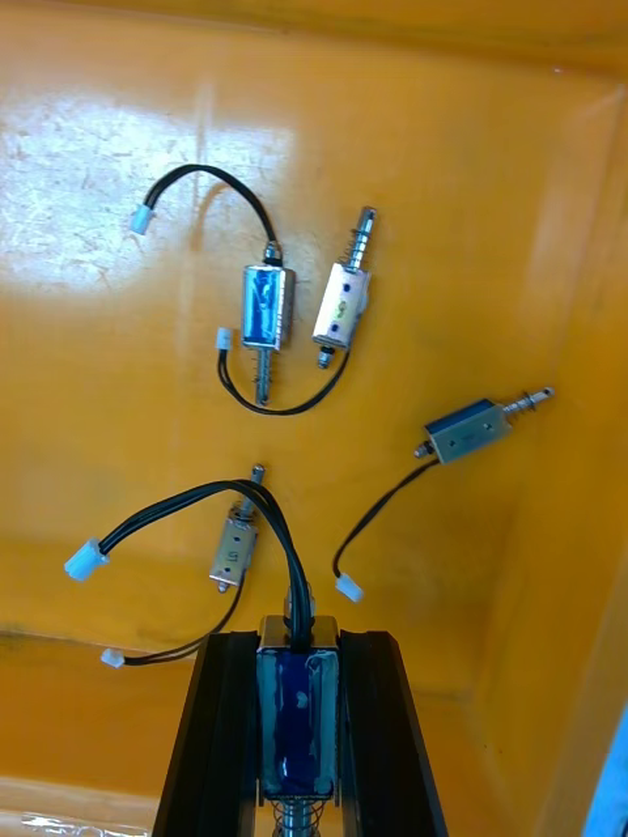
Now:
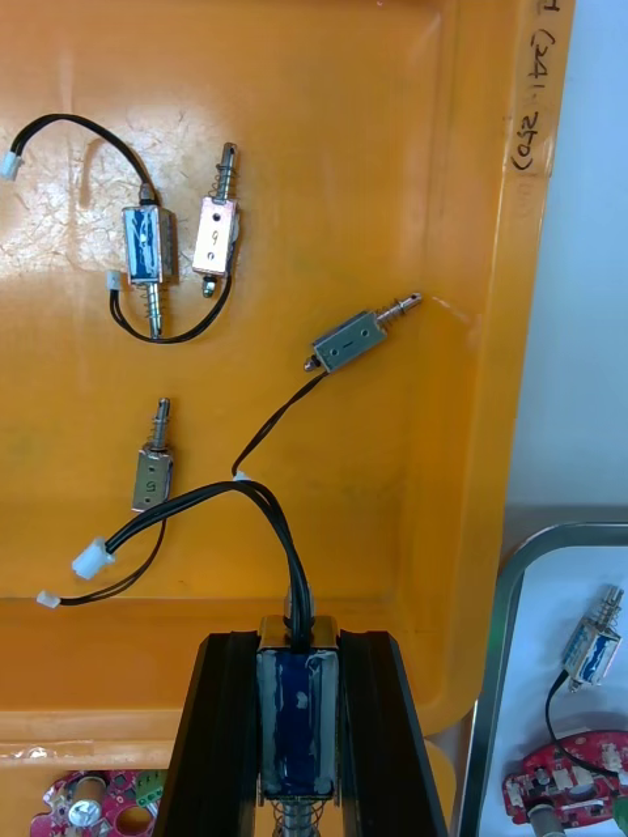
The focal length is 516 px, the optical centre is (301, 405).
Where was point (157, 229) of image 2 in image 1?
[281, 293]
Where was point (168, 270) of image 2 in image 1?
[284, 335]
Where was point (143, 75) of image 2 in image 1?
[285, 124]
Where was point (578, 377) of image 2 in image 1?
out of view
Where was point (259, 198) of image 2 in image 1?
[392, 267]
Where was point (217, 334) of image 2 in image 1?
[324, 405]
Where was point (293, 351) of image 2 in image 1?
[403, 432]
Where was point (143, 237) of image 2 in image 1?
[263, 299]
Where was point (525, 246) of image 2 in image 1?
out of view
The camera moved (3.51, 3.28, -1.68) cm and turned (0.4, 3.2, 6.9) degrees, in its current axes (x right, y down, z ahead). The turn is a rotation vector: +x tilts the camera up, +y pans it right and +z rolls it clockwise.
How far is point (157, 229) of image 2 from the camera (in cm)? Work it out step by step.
Match in image 1: (281, 293)
Lens distortion: small
With the camera's turn undone = (281, 293) rotated by (-0.4, -3.2, -6.9) degrees = (239, 301)
Shift in x = 239 − 157 = 82 px
Pixels from centre = 239 − 301 = -62 px
Depth = (focal length × move right − pixels from centre × move ahead) / shift = (516 × 3.51 − (-62) × (-1.68)) / 82 = (1811.16 − 104.16) / 82 = 1707 / 82 = 20.8 cm
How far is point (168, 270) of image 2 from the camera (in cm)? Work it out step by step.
Match in image 1: (284, 335)
Lens distortion: small
With the camera's turn undone = (284, 335) rotated by (-0.4, -3.2, -6.9) degrees = (247, 343)
Shift in x = 247 − 168 = 79 px
Pixels from centre = 247 − 301 = -54 px
Depth = (focal length × move right − pixels from centre × move ahead) / shift = (516 × 3.51 − (-54) × (-1.68)) / 79 = (1811.16 − 90.72) / 79 = 1720.44 / 79 = 21.8 cm
